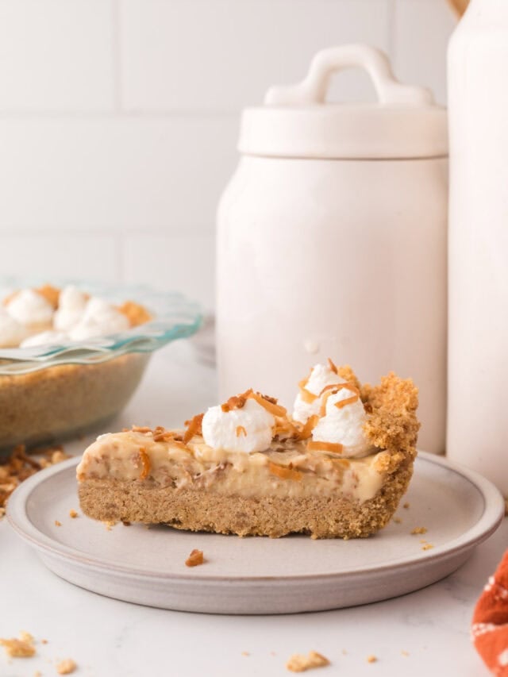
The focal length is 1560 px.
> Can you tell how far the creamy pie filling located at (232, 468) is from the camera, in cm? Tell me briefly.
The distance from the camera to the creamy pie filling located at (232, 468) is 54.4 centimetres.
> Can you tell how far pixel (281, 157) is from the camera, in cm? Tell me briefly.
The distance from the camera to pixel (281, 157) is 64.7 centimetres.
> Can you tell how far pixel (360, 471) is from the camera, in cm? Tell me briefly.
The distance from the camera to pixel (360, 471) is 54.0 centimetres.
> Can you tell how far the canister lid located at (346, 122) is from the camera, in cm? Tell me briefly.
The distance from the camera to the canister lid located at (346, 122) is 62.8 centimetres.
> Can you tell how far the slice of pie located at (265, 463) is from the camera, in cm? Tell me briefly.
The distance from the camera to the slice of pie located at (265, 463) is 54.1 centimetres.
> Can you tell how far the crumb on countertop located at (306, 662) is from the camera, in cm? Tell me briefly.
The distance from the camera to the crumb on countertop located at (306, 662) is 47.3 centimetres.
